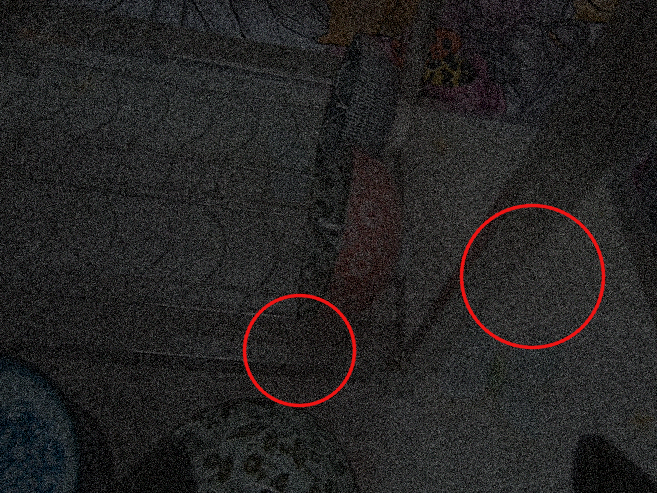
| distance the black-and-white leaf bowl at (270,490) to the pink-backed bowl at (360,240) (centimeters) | 15 |
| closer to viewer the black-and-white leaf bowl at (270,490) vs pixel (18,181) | black-and-white leaf bowl at (270,490) |
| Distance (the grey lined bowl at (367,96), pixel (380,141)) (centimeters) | 4 |
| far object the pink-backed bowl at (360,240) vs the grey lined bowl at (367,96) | grey lined bowl |
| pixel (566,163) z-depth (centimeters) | 10 |
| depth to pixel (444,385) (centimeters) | 30 |
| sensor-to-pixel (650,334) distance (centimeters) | 33 |
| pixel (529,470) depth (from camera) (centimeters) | 27 |
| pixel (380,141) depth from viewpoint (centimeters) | 30 |
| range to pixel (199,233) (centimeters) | 35 |
